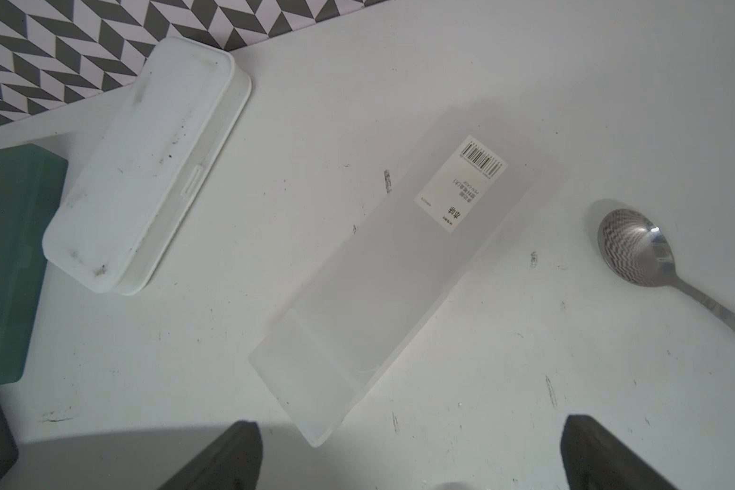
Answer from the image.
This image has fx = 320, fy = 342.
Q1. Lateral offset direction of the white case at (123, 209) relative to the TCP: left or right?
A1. left

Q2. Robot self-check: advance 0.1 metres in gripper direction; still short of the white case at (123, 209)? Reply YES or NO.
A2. YES

